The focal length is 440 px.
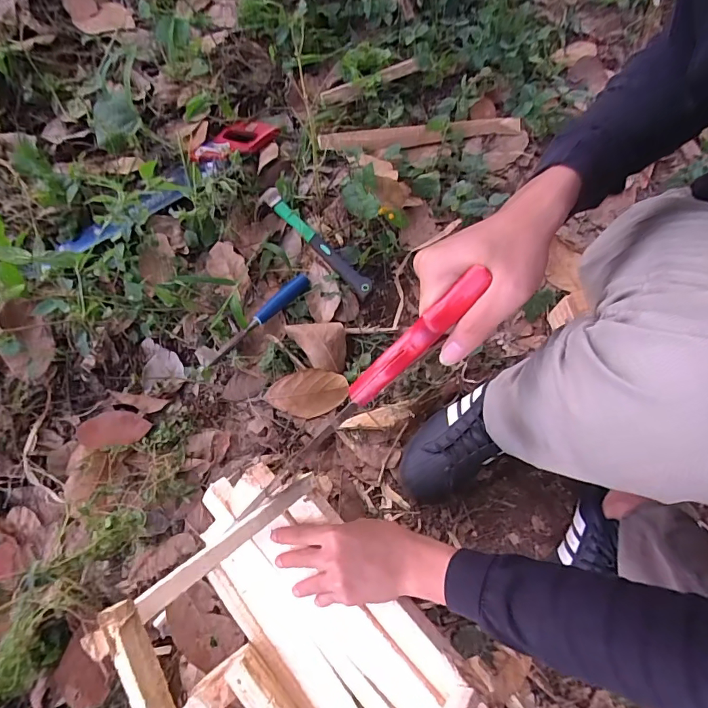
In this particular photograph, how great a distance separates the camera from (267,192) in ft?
2.46

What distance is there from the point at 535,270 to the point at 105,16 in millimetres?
1055

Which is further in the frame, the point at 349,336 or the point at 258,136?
the point at 258,136

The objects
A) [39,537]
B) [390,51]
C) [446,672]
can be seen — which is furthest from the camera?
[390,51]

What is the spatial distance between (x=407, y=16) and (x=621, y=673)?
94.7 cm

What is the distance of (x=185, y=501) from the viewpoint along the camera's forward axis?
629mm

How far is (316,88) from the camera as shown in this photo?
0.80 meters

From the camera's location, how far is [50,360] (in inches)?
25.64

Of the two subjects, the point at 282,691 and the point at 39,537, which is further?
the point at 39,537

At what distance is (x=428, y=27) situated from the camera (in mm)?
789

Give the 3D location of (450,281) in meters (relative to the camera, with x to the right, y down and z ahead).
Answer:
(0.065, -0.049, 0.300)

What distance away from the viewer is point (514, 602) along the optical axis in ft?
1.17

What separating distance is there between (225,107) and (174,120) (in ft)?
0.51

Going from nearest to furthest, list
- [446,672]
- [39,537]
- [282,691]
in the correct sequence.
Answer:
[446,672], [282,691], [39,537]

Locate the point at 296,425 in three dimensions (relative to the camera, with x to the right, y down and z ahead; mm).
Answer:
(-87, 108, 666)

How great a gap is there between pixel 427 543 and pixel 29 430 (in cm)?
59.1

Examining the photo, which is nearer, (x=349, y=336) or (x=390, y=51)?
(x=349, y=336)

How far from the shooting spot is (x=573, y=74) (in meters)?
0.82

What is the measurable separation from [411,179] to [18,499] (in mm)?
760

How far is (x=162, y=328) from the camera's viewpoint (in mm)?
696

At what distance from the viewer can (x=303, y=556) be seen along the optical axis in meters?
0.47

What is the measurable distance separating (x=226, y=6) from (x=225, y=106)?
1.040ft

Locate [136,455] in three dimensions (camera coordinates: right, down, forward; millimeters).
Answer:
(-317, 147, 640)
